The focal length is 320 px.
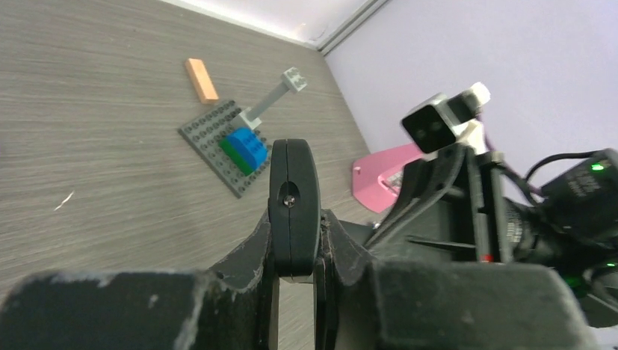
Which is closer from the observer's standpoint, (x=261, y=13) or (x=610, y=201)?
(x=610, y=201)

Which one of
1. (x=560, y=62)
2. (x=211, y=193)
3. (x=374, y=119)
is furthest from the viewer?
(x=374, y=119)

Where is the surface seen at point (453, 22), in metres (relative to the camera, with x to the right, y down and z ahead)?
(0.332, -0.352, 0.739)

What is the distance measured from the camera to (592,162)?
0.767 feet

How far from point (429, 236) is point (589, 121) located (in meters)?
0.627

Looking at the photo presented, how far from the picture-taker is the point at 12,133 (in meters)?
0.309

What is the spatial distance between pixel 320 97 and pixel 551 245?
60.7cm

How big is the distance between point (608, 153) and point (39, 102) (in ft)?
1.687

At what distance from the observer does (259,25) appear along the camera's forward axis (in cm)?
72.8

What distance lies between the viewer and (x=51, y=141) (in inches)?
13.00

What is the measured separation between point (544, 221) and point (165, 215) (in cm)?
38.1

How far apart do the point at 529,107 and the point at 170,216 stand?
0.714m

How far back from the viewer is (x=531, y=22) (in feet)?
2.141

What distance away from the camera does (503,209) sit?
0.224 m

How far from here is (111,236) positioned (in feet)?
1.089

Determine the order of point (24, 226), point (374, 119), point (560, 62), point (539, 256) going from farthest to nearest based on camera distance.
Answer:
point (374, 119), point (560, 62), point (24, 226), point (539, 256)

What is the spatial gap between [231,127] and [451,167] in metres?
0.365

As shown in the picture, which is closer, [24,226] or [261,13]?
[24,226]

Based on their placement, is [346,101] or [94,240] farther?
[346,101]

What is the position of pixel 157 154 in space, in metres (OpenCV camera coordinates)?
(-0.193, -0.026, 0.409)

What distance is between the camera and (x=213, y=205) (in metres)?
0.436

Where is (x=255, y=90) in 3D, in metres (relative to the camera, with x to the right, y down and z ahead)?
(-0.102, -0.160, 0.613)

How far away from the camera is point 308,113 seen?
0.713 meters
